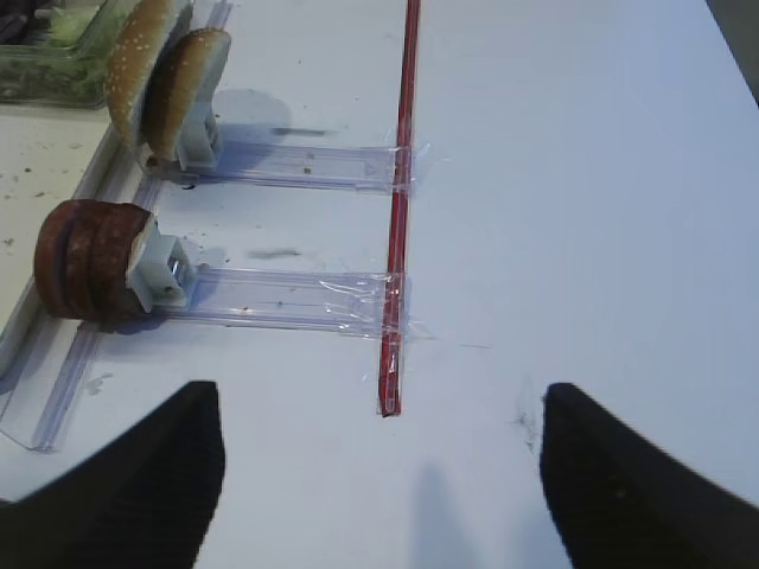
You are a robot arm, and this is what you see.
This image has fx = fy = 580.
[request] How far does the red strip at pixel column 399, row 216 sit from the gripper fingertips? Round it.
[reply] Distance is 26 centimeters.
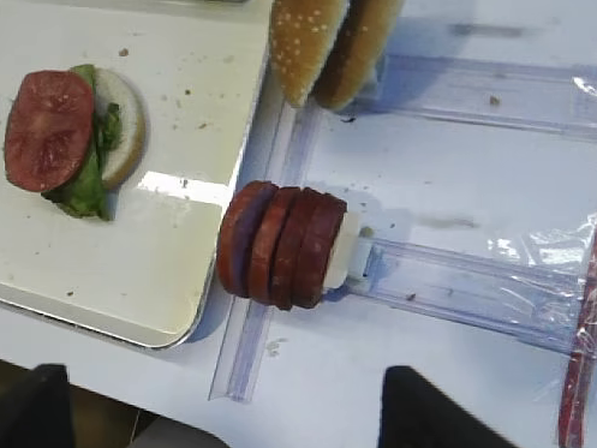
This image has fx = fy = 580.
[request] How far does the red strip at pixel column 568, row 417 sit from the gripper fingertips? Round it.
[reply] Distance is 24 centimeters.
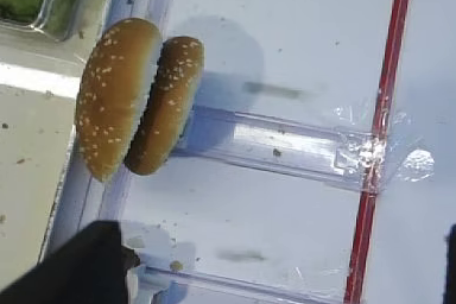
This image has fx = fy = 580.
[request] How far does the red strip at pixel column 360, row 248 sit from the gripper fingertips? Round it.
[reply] Distance is 27 centimeters.
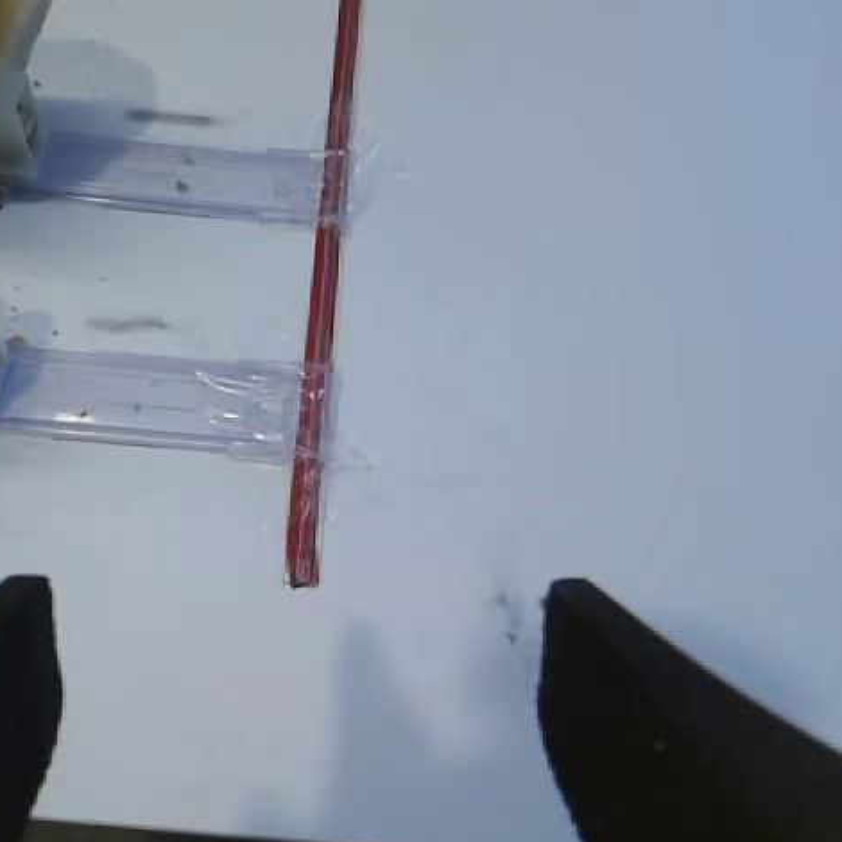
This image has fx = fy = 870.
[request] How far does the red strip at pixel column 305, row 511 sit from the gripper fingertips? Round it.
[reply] Distance is 19 centimeters.
